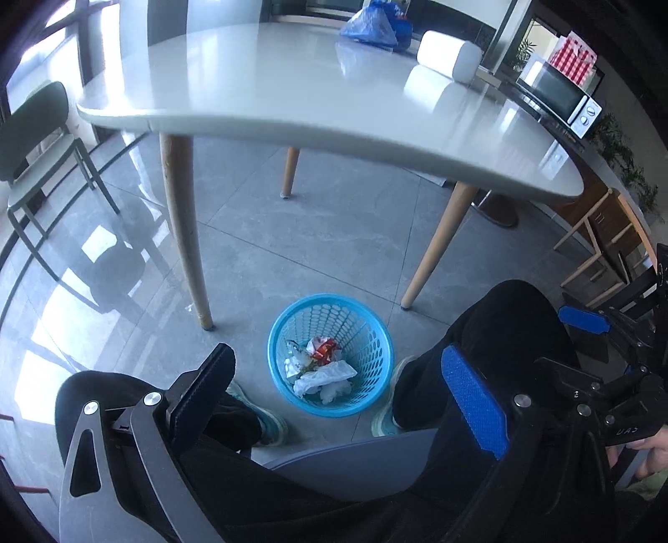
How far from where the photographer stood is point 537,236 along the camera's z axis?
1.390m

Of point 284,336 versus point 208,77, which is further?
point 284,336

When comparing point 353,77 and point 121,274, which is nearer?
point 353,77

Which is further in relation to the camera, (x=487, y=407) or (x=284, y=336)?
(x=284, y=336)

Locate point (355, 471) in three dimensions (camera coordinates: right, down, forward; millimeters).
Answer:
(21, 237, 244)

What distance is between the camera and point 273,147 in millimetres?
1247

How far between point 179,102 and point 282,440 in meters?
0.697

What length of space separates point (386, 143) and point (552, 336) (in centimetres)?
37.5

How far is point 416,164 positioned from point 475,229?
53.47 inches

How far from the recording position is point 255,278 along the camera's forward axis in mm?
841

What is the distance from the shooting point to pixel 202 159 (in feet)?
3.652

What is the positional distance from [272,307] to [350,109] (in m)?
0.766

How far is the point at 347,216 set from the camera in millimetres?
1068

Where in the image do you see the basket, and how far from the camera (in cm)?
(375,334), 58.4 cm

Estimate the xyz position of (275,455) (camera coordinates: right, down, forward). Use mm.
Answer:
(-175, 501, 570)

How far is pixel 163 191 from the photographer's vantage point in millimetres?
961

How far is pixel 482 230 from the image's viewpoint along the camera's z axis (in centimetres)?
123.6

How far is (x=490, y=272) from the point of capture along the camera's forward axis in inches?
42.75
